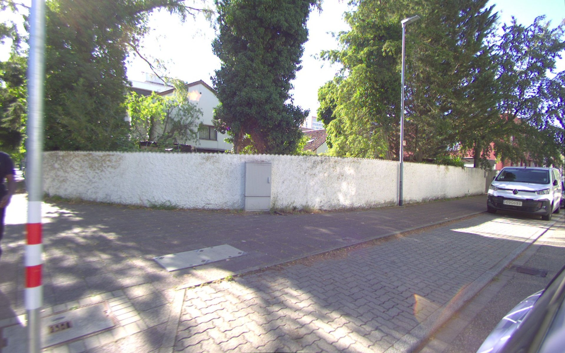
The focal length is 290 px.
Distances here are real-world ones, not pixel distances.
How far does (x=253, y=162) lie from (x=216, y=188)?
1322 millimetres

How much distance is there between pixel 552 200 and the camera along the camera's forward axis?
9.92 meters

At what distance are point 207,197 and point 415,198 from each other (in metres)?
9.14

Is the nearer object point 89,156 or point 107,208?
point 107,208

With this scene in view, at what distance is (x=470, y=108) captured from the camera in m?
14.1

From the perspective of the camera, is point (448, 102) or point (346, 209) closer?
point (346, 209)

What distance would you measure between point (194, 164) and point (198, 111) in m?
15.3

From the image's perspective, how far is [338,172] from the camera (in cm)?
961

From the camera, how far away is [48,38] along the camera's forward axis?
1.45 meters

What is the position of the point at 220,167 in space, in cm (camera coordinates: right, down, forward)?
(-171, -17, 857)

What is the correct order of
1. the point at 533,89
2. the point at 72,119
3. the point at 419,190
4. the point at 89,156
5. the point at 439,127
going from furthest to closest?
the point at 533,89
the point at 439,127
the point at 419,190
the point at 72,119
the point at 89,156

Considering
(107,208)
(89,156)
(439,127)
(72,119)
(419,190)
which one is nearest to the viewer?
(107,208)

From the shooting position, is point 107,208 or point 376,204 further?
point 376,204

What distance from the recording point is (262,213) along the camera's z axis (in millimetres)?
8231

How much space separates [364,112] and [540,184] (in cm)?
755

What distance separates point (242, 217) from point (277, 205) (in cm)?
169

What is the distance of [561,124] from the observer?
60.7ft

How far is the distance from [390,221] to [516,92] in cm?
1926

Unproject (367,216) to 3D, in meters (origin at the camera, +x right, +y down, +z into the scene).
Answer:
(2.53, 1.19, 8.36)

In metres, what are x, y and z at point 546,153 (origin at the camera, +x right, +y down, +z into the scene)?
(16.11, -1.15, 17.55)

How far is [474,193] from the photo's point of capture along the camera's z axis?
18.4 meters

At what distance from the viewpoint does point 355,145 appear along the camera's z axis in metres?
16.9

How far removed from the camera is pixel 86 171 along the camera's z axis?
910 cm
